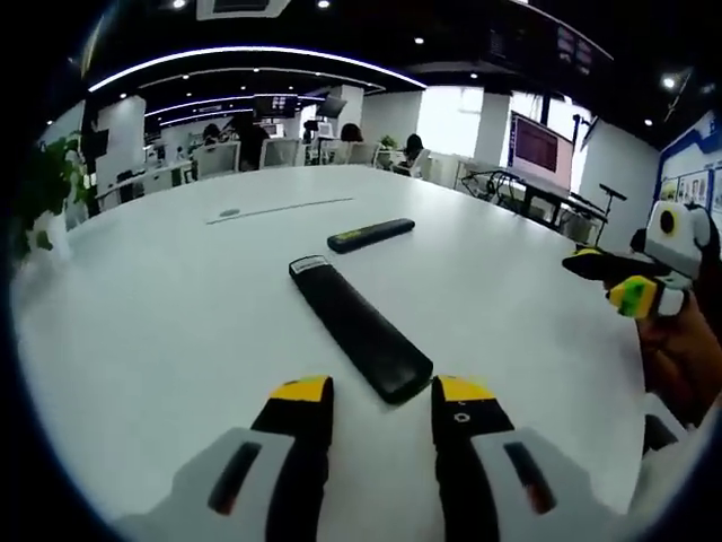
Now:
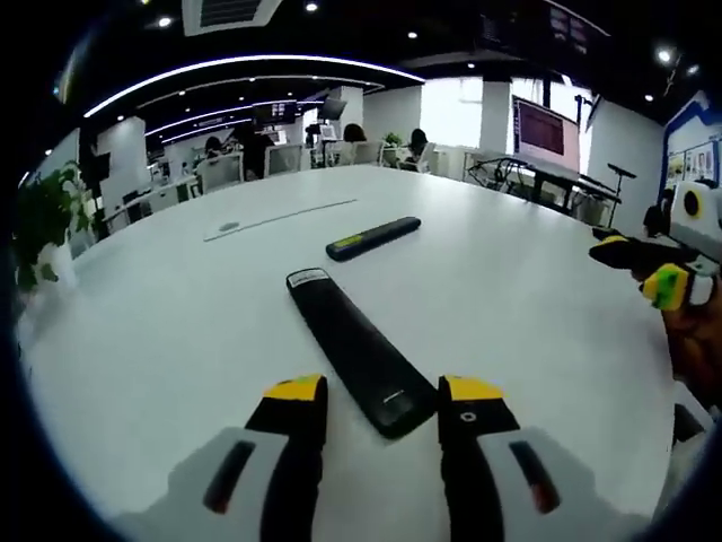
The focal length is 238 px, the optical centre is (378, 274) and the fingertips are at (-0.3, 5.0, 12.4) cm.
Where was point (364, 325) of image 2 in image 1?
[368, 308]
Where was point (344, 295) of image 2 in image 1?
[346, 281]
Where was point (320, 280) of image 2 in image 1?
[324, 266]
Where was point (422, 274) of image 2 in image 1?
[415, 270]
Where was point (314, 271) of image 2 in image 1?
[317, 258]
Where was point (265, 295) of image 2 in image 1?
[267, 283]
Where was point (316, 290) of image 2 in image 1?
[319, 276]
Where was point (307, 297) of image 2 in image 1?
[310, 282]
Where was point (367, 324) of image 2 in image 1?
[370, 307]
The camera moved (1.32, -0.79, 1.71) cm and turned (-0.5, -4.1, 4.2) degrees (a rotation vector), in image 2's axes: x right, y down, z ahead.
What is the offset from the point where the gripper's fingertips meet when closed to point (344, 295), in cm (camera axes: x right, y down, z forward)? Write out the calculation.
In image 1: (346, 281)
Lens distortion: small
With the camera's turn undone = (346, 281) rotated by (0.5, 4.1, -4.2) degrees = (364, 281)
Shift in x = 364 - 344 = 20 px
Pixels from centre = 364 - 378 = -14 px
Depth = (focal length · move right - pixels from centre · move ahead) / shift = (238 · 1.32 - (-14) · 1.71) / 20 = (314.16 - (-23.94)) / 20 = 338.1 / 20 = 16.9 cm
Right of the camera = (x - centre x) · depth / focal length = (344 - 378) · 16.9 / 238 = -2.4 cm
Down from the camera = (y - centre y) · depth / focal length = (295 - 274) · 16.9 / 238 = 1.5 cm
Offset = (right, down, depth) - fingertips = (-2.4, 1.5, 16.9) - (-0.3, 5.0, 12.4) = (-2.1, -3.5, 4.5) cm
Between the fingers? no
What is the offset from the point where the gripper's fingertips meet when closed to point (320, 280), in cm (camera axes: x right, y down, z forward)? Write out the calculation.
In image 1: (324, 266)
Lens distortion: small
With the camera's turn undone = (324, 266) rotated by (0.5, 4.1, -4.2) degrees = (341, 267)
Shift in x = 341 - 320 = 21 px
Pixels from centre = 341 - 378 = -37 px
Depth = (focal length · move right - pixels from centre · move ahead) / shift = (238 · 1.32 - (-37) · 1.71) / 21 = (314.16 - (-63.27)) / 21 = 377.43 / 21 = 18.0 cm
Right of the camera = (x - centre x) · depth / focal length = (320 - 378) · 18.0 / 238 = -4.4 cm
Down from the camera = (y - centre y) · depth / focal length = (280 - 274) · 18.0 / 238 = 0.5 cm
Offset = (right, down, depth) - fingertips = (-4.4, 0.5, 18.0) - (-0.3, 5.0, 12.4) = (-4.1, -4.5, 5.6) cm
Between the fingers? no
